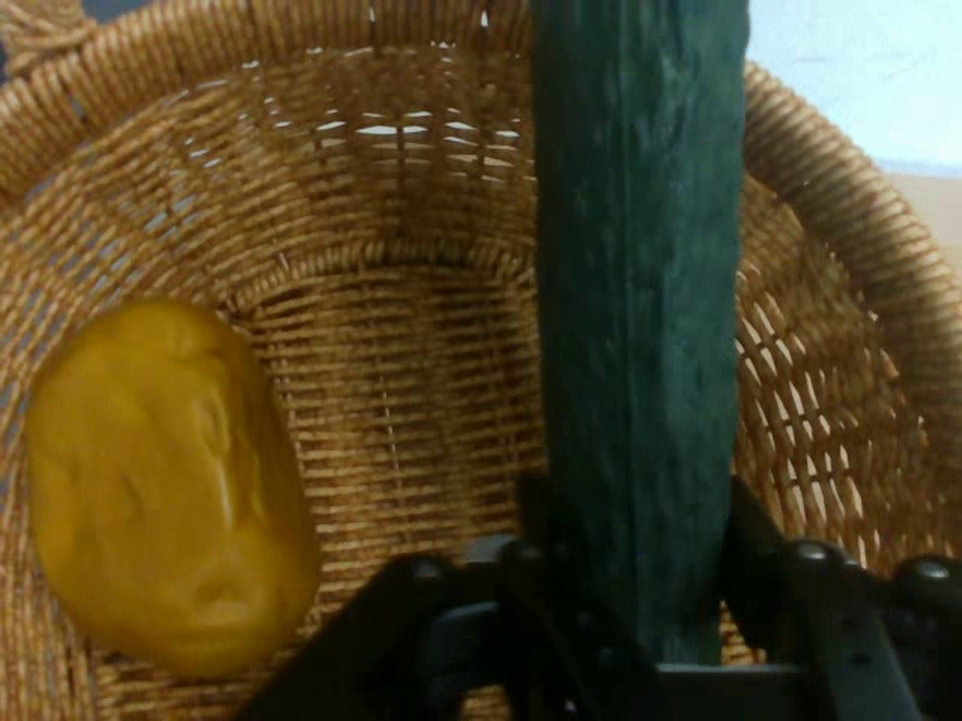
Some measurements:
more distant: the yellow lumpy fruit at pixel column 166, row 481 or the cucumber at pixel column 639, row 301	yellow lumpy fruit
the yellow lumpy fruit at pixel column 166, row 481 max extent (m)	0.090
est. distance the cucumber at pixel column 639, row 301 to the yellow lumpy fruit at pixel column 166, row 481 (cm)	12.0
